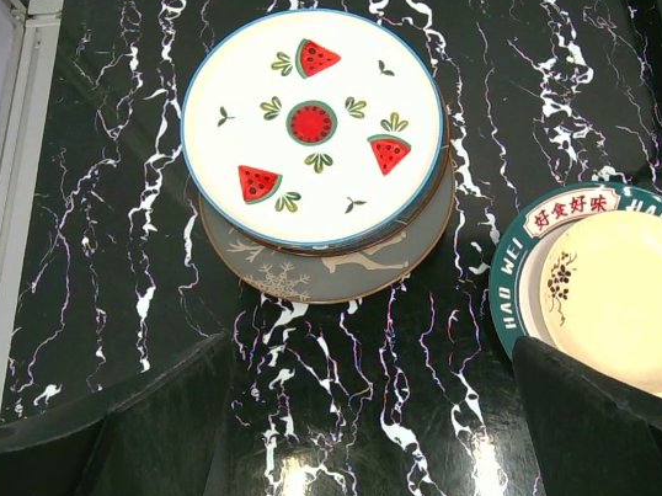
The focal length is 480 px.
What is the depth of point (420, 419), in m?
0.372
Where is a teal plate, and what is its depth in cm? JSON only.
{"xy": [530, 236], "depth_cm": 39.9}
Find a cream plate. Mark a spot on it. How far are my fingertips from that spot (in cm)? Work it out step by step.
Where the fingertips would meet: pixel (377, 350), depth ≈ 14.9 cm
Cream plate: pixel (314, 117), depth ≈ 39.1 cm
Forward = object depth - fingertip depth = 39.1 - 14.9 = 24.2 cm
Right of the fingertips ≈ -5.4 cm
Down from the fingertips ≈ -15.8 cm
Straight-line distance = √(forward² + right² + down²) = √(24.2² + (-5.4)² + (-15.8)²) = 29.4 cm
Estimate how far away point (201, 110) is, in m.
0.380
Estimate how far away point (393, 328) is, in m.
0.394
